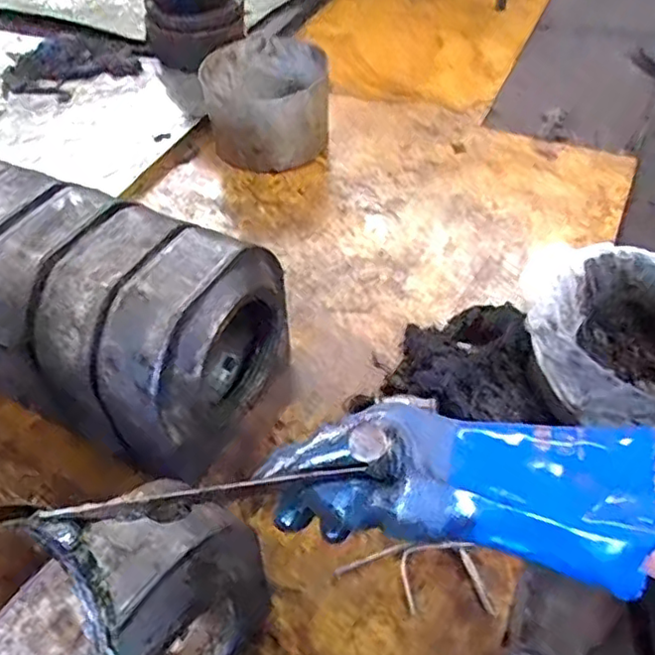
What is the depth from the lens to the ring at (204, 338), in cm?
90.6
